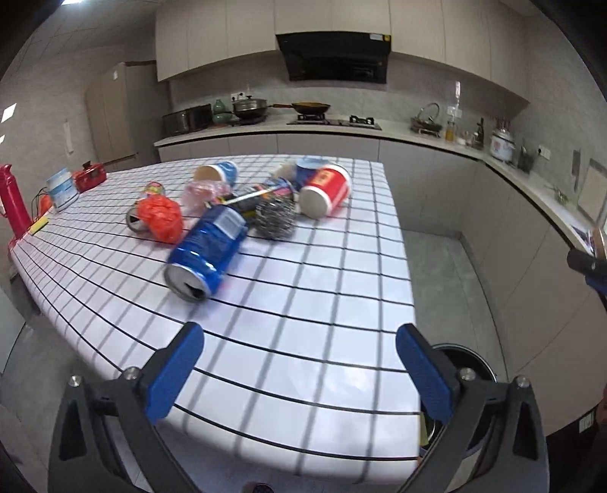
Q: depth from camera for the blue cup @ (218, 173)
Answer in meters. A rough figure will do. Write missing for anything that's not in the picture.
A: The depth is 0.40 m.
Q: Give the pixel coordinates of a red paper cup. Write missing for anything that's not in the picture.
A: (326, 190)
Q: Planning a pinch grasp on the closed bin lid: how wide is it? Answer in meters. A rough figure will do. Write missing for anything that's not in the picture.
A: missing
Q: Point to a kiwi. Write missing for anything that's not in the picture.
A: missing
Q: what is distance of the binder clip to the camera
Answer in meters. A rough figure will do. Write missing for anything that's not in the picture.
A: missing
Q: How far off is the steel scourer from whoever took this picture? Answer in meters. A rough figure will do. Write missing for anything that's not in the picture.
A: Approximately 0.29 m.
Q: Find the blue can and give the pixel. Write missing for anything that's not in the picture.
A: (207, 250)
